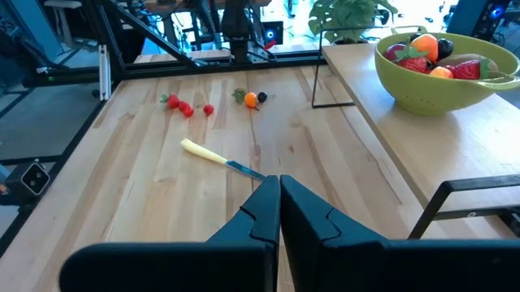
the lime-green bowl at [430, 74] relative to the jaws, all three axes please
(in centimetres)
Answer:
right: 17.9 cm, up: 2.8 cm, forward: 20.3 cm
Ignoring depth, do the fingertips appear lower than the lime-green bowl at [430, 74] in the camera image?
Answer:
yes
